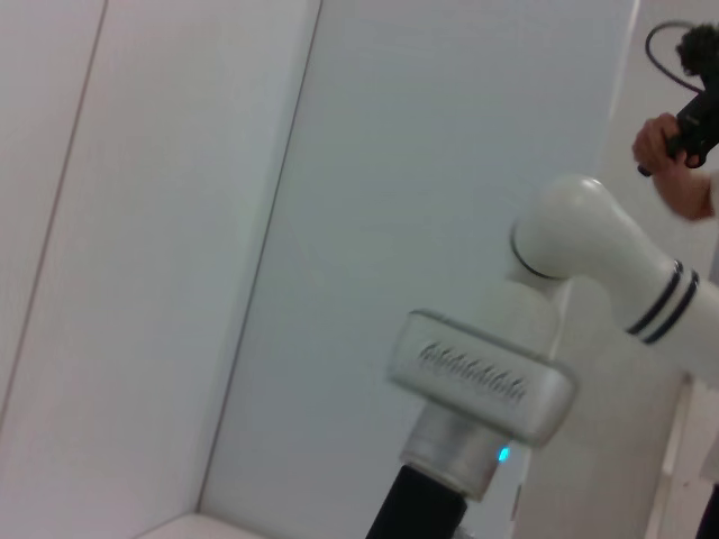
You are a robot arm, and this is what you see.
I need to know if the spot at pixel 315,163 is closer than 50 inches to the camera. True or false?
True.

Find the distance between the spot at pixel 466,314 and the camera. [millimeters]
838 millimeters.

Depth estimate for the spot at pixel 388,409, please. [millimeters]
860 millimeters.

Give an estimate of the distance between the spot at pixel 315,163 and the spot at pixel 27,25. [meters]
0.456 meters.

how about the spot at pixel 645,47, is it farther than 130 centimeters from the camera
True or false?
True.

